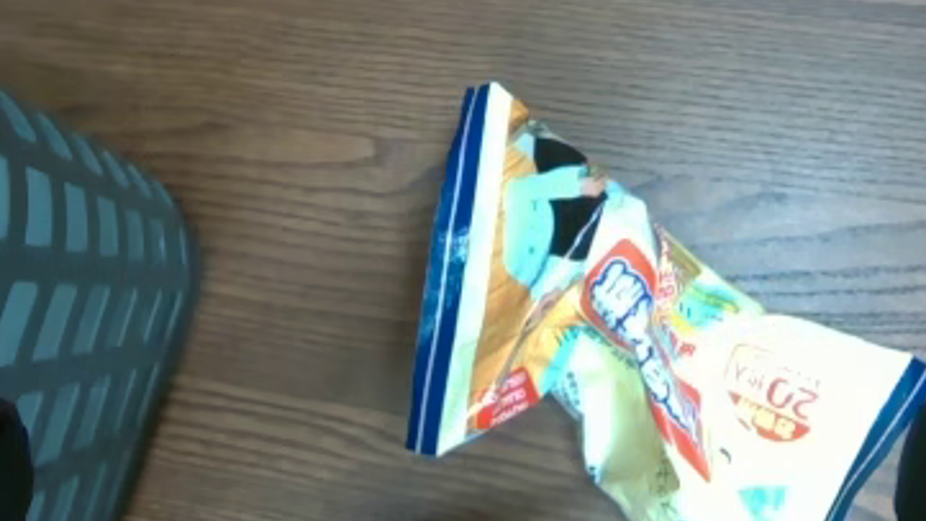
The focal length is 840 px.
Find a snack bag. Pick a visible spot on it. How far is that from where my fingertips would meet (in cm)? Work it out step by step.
Where the fingertips would meet: at (443, 448), depth ≈ 9.5 cm
Snack bag: at (745, 409), depth ≈ 31.5 cm
Ahead = object depth − fingertip depth = 31.5 − 9.5 = 22.0 cm
Right of the fingertips ≈ 11.3 cm
Down from the fingertips ≈ 6.3 cm
Total distance = √(ahead² + right² + down²) = √(22.0² + 11.3² + 6.3²) = 25.5 cm
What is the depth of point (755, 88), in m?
0.377
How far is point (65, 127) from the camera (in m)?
0.285
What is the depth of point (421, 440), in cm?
29.2
